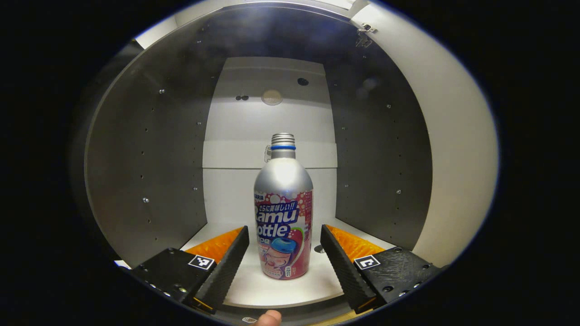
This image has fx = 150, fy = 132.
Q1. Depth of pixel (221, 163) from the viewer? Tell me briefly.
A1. Depth: 30.8 centimetres.

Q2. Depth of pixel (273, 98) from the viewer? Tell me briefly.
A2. Depth: 34.5 centimetres.

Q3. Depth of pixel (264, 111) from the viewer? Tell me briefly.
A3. Depth: 33.8 centimetres.

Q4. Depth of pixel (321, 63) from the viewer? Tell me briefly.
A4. Depth: 39.3 centimetres.

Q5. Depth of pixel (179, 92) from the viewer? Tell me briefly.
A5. Depth: 15.8 centimetres.

